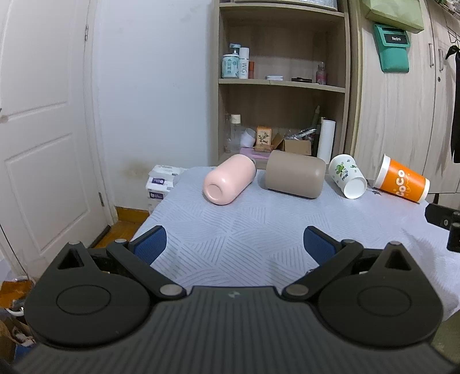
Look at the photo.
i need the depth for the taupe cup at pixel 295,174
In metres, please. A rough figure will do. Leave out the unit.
0.37

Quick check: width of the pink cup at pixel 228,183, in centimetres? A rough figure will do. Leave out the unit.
6

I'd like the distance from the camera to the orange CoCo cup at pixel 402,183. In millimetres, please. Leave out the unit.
358

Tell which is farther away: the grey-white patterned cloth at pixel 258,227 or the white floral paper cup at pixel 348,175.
white floral paper cup

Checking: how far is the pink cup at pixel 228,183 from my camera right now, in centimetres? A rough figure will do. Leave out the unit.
34

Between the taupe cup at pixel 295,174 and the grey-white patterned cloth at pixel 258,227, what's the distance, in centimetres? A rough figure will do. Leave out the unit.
12

